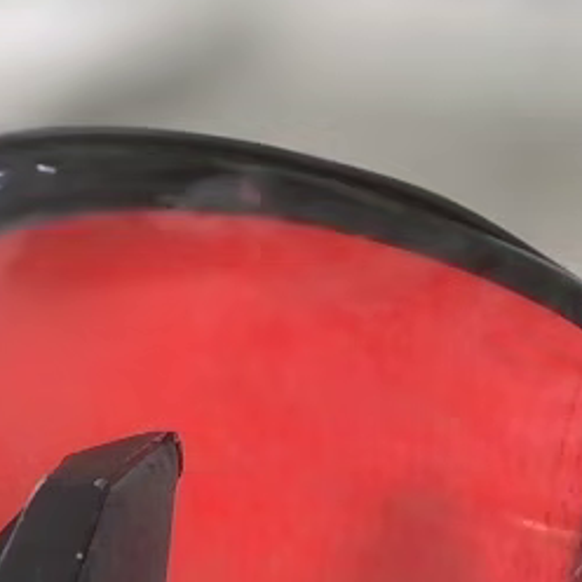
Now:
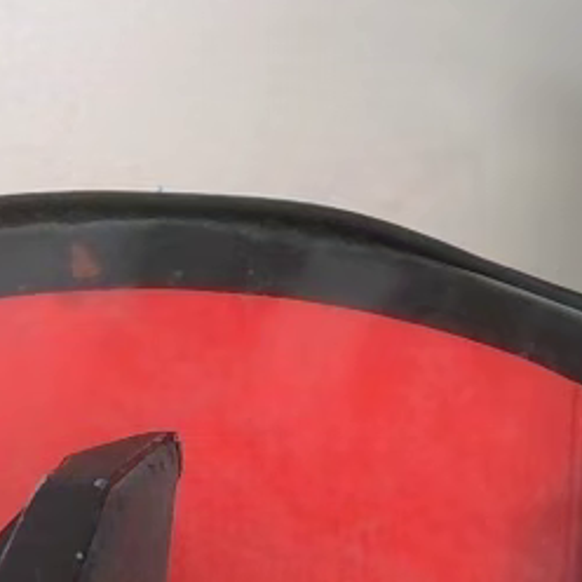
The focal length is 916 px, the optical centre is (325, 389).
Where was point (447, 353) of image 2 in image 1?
[497, 305]
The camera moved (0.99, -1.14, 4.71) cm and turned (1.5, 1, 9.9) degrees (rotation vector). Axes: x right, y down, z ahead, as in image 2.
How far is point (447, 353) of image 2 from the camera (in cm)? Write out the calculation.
Same point in image 1: (497, 305)
Lens distortion: small
With the camera's turn undone = (497, 305) rotated by (-1.5, -1, -9.9) degrees = (465, 302)
Shift in y = 302 - 353 = -51 px
Pixels from centre = 302 - 389 = -87 px
Depth = (focal length * move down - pixels from centre * move ahead) / shift = (916 * (-1.14) - (-87) * 4.71) / (-51) = (-1044.24 - (-409.77)) / (-51) = -634.47 / (-51) = 12.4 cm
